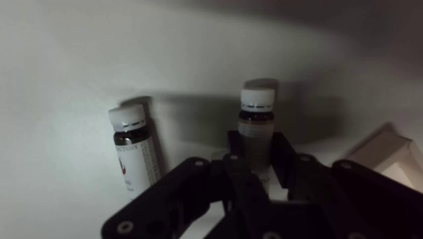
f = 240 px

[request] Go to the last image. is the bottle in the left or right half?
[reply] Left
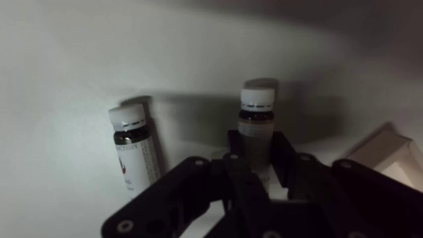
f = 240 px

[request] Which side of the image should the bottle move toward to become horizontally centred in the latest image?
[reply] Right
